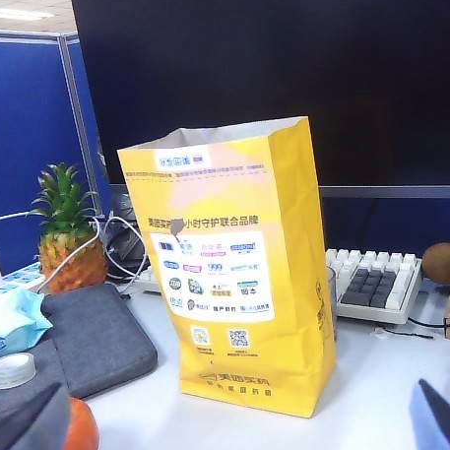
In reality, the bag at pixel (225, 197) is 6 inches wide.
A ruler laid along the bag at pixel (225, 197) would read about 11 inches.
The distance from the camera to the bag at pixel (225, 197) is 15 inches.
